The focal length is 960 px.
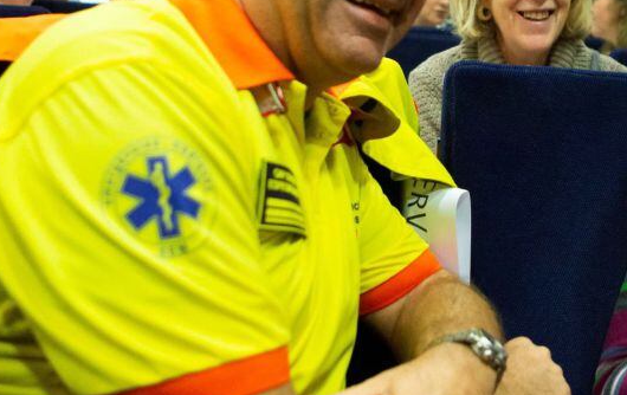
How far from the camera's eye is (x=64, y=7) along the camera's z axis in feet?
9.44

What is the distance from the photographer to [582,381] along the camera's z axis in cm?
141

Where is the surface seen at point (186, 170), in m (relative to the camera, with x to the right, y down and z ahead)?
(-0.10, -0.02, 0.76)

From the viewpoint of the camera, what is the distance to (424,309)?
114 cm

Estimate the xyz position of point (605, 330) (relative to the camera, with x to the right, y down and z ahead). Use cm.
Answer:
(43, 20, 140)

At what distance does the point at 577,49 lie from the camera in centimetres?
236

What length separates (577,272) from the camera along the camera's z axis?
1392 mm

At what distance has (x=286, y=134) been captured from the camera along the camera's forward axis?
961 millimetres

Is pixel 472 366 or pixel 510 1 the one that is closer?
pixel 472 366

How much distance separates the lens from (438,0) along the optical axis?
17.2ft

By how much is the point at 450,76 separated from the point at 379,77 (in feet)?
0.36

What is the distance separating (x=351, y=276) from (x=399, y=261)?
0.56 ft

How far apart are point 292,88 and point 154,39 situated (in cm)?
19

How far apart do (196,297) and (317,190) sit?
312mm

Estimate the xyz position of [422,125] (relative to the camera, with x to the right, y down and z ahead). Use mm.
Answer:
(236, -155, 2067)

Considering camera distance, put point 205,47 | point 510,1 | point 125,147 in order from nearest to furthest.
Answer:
1. point 125,147
2. point 205,47
3. point 510,1

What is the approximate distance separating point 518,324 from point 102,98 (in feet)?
2.74

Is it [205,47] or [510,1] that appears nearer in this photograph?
[205,47]

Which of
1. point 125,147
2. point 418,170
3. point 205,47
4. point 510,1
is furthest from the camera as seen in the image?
point 510,1

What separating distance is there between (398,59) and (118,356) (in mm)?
2123

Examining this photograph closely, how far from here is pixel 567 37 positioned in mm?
2377

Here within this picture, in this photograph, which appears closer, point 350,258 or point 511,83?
point 350,258

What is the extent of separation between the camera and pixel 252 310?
76 centimetres
